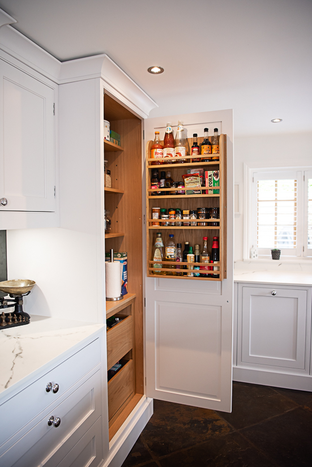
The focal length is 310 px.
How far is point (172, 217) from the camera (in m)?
2.137
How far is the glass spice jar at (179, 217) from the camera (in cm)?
215.2
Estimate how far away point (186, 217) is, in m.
2.137
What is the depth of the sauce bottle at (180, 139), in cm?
213.3
